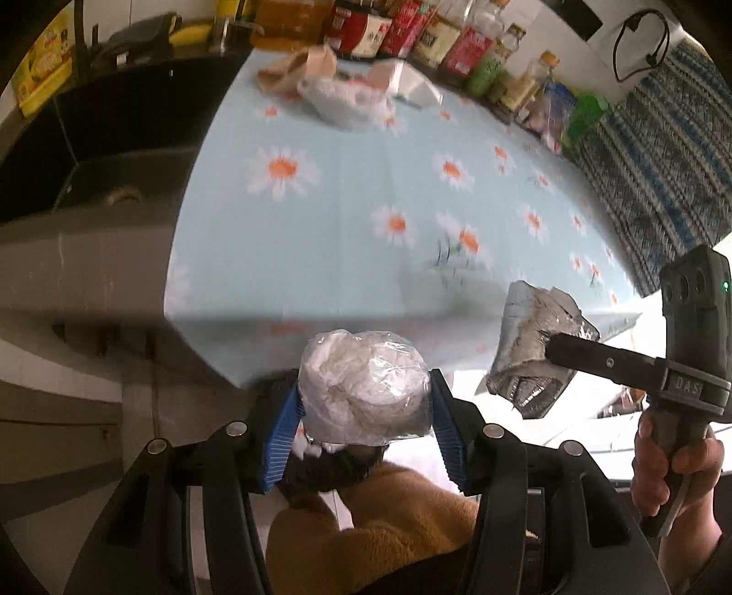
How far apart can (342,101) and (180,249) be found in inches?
7.25

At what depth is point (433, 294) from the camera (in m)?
0.21

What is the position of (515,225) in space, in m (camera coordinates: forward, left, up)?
(0.286, -0.171, 0.093)

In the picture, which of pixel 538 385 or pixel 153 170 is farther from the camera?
pixel 153 170

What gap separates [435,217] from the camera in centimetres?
23.8

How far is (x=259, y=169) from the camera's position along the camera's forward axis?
19.2 cm

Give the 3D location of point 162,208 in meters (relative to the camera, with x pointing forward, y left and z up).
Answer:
(0.153, 0.146, 0.070)

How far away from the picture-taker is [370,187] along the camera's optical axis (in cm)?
22.3

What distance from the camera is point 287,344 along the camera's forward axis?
24.0 cm

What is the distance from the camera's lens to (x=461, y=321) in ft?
0.72

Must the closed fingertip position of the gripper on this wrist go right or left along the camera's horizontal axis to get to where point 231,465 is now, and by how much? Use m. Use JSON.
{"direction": "left", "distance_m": 0.034}

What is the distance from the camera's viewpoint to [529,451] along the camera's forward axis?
6.5cm

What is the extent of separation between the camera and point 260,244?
17.2 centimetres

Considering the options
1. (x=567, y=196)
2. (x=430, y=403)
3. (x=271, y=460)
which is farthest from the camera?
(x=567, y=196)

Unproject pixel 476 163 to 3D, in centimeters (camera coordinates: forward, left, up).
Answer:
(30.8, -13.8, 18.2)

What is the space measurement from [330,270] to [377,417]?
11.1 cm

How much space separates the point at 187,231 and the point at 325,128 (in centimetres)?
16.7

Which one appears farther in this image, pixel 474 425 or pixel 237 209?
pixel 237 209

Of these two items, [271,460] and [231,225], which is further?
[231,225]

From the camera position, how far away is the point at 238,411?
83.5 centimetres

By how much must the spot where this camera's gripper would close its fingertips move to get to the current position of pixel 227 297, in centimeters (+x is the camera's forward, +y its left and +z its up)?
(2.3, 8.3, 4.0)

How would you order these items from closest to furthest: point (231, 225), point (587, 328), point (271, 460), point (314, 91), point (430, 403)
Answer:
point (271, 460)
point (430, 403)
point (587, 328)
point (231, 225)
point (314, 91)

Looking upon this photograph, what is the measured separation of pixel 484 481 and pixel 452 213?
0.24 m

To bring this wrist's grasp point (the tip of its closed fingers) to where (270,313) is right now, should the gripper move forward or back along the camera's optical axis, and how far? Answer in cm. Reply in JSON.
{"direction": "forward", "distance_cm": 3.0}

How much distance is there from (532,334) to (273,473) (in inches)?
5.96

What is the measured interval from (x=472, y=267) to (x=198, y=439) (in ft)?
3.16

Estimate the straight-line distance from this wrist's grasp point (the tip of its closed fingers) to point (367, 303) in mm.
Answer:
66
